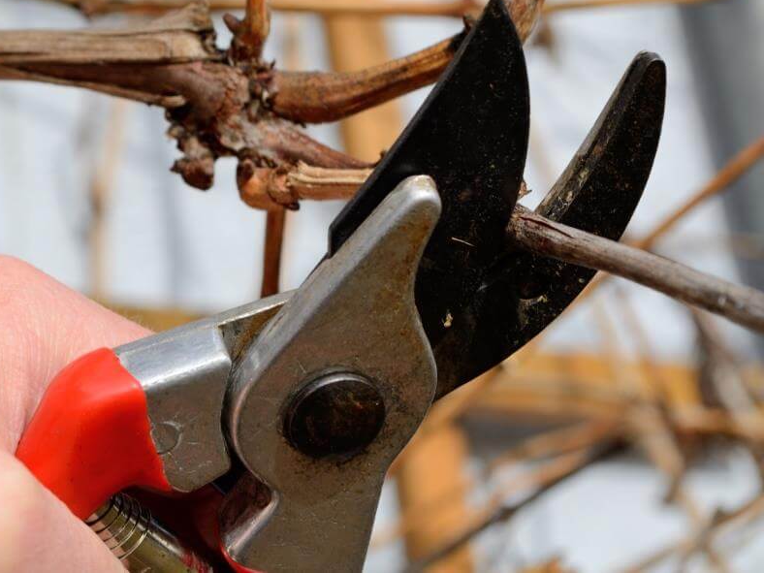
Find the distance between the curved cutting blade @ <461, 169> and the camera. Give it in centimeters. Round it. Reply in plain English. Looks like 24 cm.
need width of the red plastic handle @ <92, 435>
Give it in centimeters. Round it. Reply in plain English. Around 2 cm, I'd say.
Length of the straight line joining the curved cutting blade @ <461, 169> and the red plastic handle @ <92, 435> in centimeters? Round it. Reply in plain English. Estimated: 6 cm.
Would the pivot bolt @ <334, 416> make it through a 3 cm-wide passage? Yes.
